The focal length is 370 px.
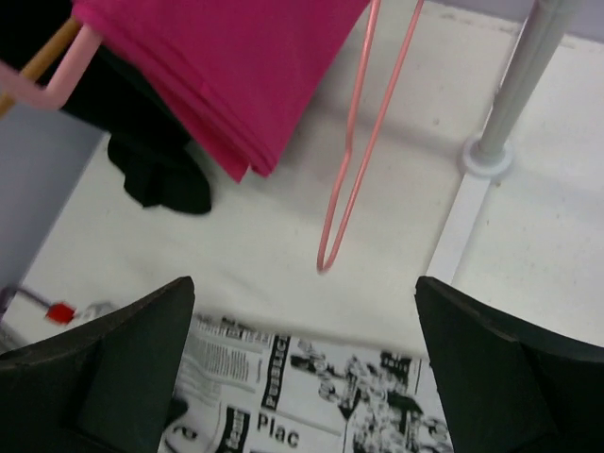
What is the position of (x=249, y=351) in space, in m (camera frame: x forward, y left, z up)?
(0.434, 0.067, -0.143)

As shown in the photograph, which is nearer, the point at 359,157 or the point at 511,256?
the point at 511,256

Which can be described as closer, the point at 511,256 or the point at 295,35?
the point at 295,35

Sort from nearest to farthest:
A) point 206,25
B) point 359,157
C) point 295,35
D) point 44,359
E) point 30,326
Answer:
point 44,359
point 206,25
point 295,35
point 359,157
point 30,326

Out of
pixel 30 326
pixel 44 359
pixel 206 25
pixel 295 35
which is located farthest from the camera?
pixel 30 326

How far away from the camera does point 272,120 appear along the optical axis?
35.5 cm

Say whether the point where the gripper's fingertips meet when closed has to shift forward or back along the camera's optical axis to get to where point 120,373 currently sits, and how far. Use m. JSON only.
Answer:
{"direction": "back", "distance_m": 0.057}

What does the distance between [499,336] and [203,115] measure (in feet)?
0.923

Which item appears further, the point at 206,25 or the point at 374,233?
the point at 374,233

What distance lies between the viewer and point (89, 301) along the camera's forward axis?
21.31 inches

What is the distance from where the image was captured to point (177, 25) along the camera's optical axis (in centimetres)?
23.7

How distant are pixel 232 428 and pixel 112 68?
0.406m

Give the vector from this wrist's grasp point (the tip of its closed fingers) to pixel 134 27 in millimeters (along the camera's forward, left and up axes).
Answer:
(70, 101, 143)

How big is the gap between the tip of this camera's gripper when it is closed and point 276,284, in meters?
0.333

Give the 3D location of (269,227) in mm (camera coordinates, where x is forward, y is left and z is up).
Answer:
(494, 49, 1)

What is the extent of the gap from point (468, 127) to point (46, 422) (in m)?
0.489

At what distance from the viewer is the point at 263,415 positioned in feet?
1.396

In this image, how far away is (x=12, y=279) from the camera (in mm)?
602

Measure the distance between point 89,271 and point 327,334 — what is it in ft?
1.217

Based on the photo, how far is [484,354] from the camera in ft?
0.301

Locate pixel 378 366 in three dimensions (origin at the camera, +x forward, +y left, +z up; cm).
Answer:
(41.4, -8.1, -15.4)

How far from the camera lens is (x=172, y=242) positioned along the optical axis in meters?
0.526

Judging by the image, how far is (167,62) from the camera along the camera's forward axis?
243 mm

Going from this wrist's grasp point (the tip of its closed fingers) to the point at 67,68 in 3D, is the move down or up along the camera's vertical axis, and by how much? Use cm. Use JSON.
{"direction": "up", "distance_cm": 11.7}

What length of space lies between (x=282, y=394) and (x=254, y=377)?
38 millimetres

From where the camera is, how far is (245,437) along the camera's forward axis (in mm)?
428

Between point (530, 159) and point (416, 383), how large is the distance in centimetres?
28.9
